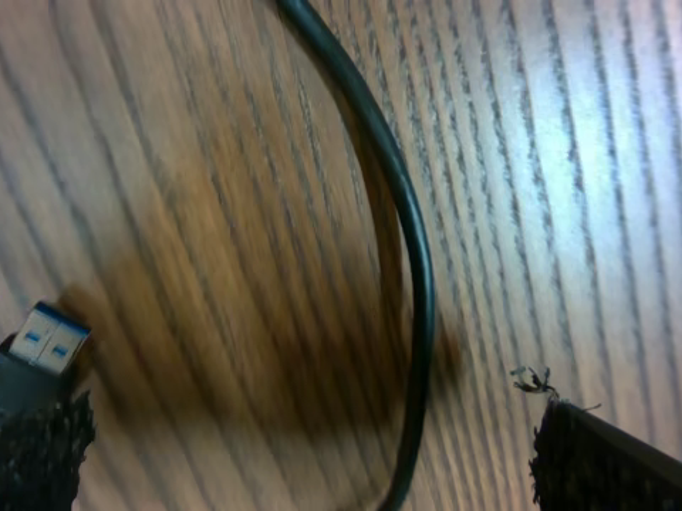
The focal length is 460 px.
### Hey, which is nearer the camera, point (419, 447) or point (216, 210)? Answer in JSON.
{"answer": "point (216, 210)"}

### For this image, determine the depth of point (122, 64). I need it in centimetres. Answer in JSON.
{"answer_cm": 8.8}

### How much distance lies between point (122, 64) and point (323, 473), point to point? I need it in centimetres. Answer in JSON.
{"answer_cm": 10.6}

